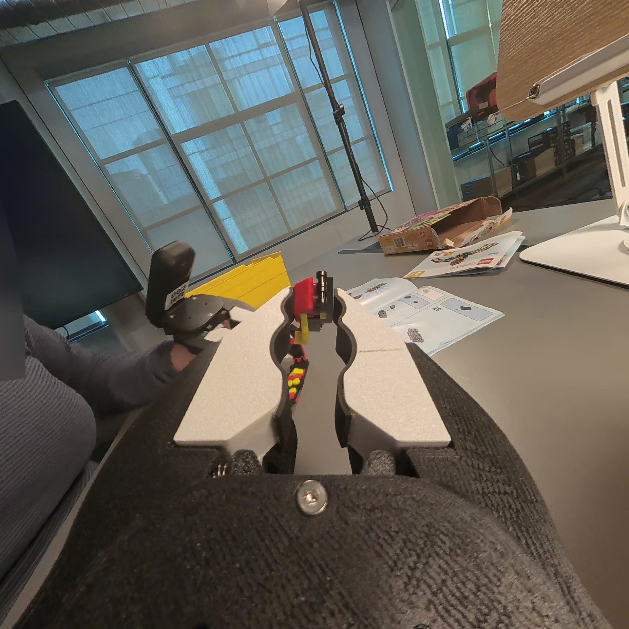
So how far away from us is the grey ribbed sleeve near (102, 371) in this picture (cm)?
about 41.4cm
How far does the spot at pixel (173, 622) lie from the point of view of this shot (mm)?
about 37mm
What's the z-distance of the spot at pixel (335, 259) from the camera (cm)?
about 83.4cm
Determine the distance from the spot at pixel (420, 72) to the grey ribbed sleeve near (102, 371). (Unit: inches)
about 158.7in
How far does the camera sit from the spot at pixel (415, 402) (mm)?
about 73mm
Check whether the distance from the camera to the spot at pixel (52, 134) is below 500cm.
yes
